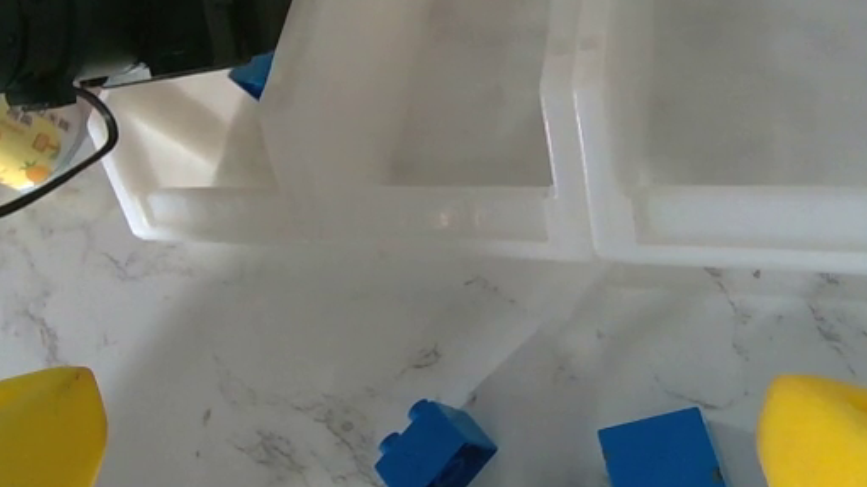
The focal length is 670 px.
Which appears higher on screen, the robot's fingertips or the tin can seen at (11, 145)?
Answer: In the picture, the tin can seen at (11, 145) appears higher than the robot's fingertips.
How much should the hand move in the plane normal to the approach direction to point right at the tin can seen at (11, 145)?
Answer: You'd move 27.4 centimetres left and 10.5 centimetres down.
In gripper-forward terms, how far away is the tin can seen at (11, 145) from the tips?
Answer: I'd say 31.9 centimetres.
